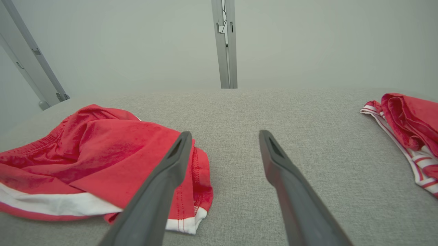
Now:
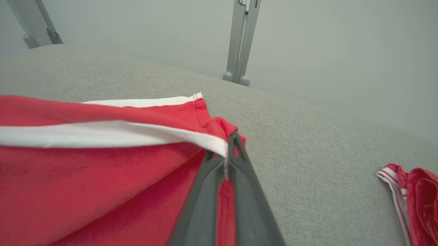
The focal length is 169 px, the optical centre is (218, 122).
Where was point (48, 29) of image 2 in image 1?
[57, 93]
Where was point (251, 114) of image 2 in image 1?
[253, 100]
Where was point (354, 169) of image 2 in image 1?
[342, 113]
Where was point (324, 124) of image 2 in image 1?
[310, 94]
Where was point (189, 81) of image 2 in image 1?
[197, 92]
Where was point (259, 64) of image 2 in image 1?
[247, 75]
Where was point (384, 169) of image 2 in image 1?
[364, 107]
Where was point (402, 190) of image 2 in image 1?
[380, 113]
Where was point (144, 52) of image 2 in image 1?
[147, 91]
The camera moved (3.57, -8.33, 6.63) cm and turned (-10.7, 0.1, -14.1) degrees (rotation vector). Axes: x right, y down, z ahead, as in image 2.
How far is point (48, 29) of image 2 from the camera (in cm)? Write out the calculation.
Same point in image 1: (57, 93)
Lens distortion: too large to triangulate
Estimated depth ≈ 86.8 cm
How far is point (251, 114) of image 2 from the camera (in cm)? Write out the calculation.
Same point in image 1: (253, 100)
Lens distortion: small
With the camera's turn undone = (253, 100) rotated by (10.7, -0.1, 14.1) degrees = (262, 77)
Disparity in y = 77 − 114 = -37 px
Pixels from centre = 77 − 122 = -45 px
Depth = (focal length × move down − pixels from centre × move ahead) / disparity = (169 × (-8.33) − (-45) × 6.63) / (-37) = (-1407.77 − (-298.35)) / (-37) = -1109.42 / (-37) = 30.0 cm
